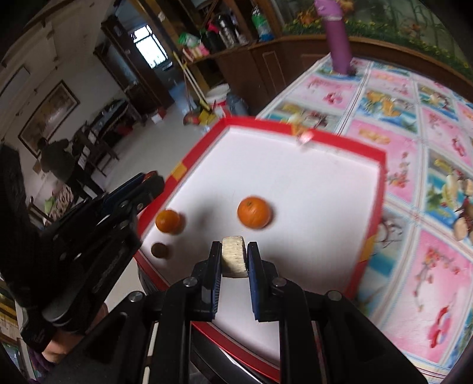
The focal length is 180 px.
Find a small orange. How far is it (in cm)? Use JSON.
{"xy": [168, 221], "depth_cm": 21.4}
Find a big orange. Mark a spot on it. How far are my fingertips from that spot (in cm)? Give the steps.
Where the fingertips would meet: at (235, 249), depth ≈ 12.9 cm
Big orange: at (254, 212), depth ≈ 16.8 cm
Ahead = object depth - fingertip depth = 16.8 - 12.9 = 3.9 cm
Right of the fingertips ≈ 1.7 cm
Down from the fingertips ≈ -2.4 cm
Straight-line distance = √(ahead² + right² + down²) = √(3.9² + 1.7² + (-2.4)²) = 4.9 cm
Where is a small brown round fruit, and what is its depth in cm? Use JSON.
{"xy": [159, 250], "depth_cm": 20.4}
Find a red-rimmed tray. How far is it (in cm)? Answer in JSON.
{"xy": [340, 141], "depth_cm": 19.1}
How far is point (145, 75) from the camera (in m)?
2.500
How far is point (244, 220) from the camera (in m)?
0.172
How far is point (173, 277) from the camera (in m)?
0.193
